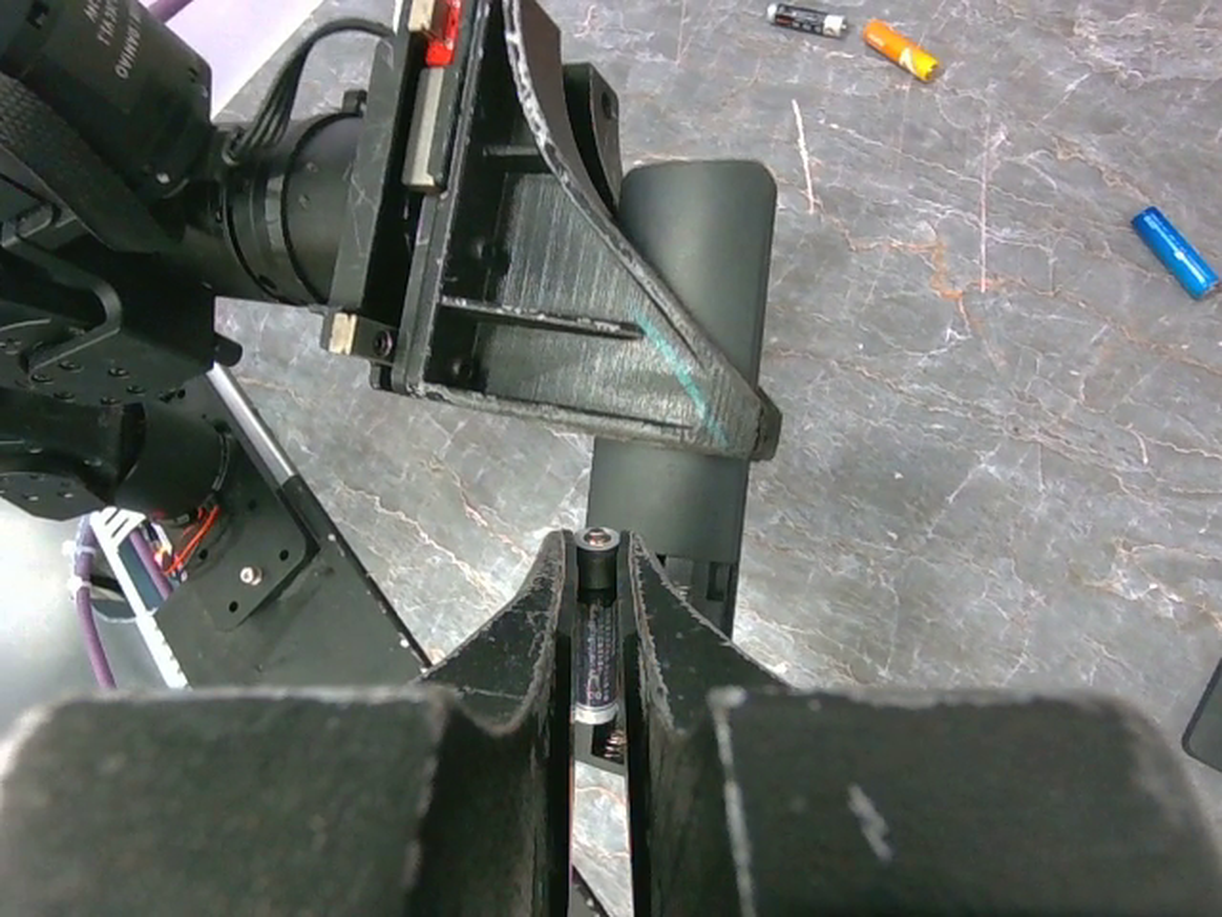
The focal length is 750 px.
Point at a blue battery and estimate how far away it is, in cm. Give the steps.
Location: (1180, 258)
Endpoints: (1140, 214), (1211, 292)
Span in the image = √((1211 - 1140)² + (292 - 214)²) = 105 px
Actual span ≈ 4.2 cm
Depth = focal length · actual span / span in the image = 750 · 4.2 / 105 = 30.0 cm
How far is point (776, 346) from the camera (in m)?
0.355
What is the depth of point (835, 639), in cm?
31.3
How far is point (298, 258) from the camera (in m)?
0.207
